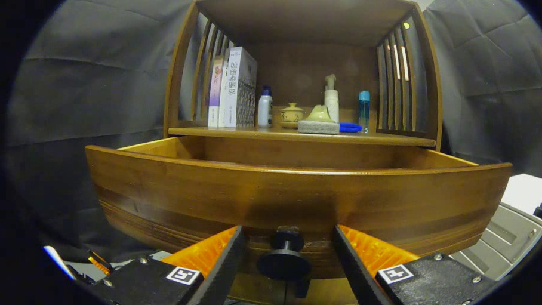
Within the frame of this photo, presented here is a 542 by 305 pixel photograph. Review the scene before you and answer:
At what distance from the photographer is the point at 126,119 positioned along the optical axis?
720mm

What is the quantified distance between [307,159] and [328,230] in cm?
29.8

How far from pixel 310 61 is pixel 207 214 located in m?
0.647

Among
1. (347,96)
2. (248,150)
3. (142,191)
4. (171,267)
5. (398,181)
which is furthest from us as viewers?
(347,96)

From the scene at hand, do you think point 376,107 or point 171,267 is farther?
point 376,107

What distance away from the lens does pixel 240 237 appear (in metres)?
0.139

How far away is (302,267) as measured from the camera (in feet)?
0.357

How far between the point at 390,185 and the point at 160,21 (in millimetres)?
1335

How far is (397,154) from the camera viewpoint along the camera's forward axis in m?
0.389

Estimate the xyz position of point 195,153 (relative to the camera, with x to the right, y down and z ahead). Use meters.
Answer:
(-0.176, 0.004, 0.432)

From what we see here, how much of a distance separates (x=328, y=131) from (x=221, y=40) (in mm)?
474

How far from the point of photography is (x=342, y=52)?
0.576 m

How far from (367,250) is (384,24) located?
0.598 meters

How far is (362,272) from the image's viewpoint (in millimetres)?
74

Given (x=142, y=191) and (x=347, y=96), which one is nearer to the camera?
(x=142, y=191)

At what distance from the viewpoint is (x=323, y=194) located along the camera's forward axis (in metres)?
0.138

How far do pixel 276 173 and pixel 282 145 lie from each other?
30.1cm

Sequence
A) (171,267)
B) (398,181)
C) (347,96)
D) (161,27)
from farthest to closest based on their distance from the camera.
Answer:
(161,27), (347,96), (398,181), (171,267)

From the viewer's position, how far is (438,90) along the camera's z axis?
231 millimetres

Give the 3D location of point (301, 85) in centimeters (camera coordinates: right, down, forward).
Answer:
(10.2, -26.1, 62.5)

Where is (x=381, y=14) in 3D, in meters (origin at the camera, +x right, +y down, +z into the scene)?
(0.270, -0.402, 0.310)

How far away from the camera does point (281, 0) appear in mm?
329

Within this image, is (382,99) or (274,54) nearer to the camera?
(382,99)
